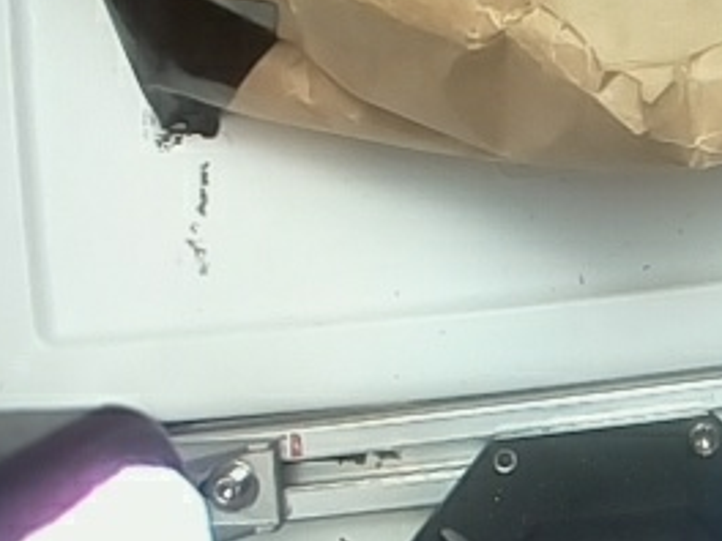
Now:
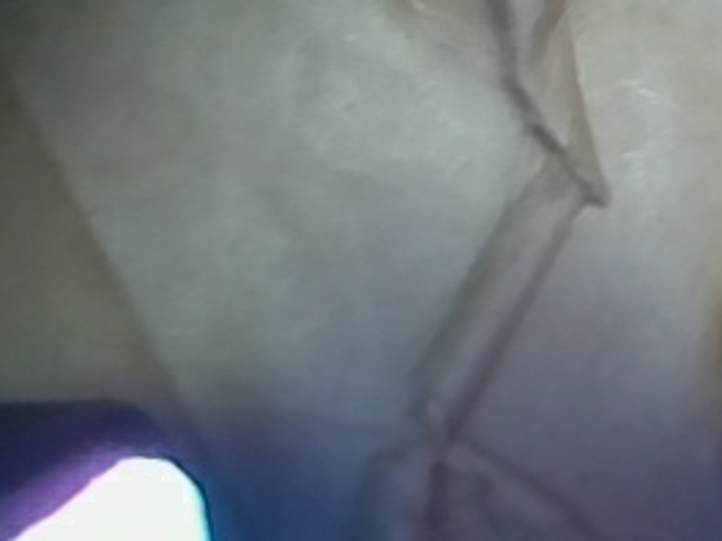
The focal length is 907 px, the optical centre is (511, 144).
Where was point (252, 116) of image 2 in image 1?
out of view
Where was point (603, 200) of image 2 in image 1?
out of view
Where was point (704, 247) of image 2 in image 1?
out of view
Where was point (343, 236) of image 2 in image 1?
out of view
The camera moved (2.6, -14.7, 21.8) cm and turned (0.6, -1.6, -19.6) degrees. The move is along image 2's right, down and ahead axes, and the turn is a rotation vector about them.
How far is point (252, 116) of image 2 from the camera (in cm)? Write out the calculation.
Match in image 1: out of view, so can't triangulate
Depth ≈ 9.3 cm
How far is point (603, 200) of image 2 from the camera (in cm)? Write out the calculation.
Match in image 1: out of view, so can't triangulate
Depth ≈ 9.2 cm
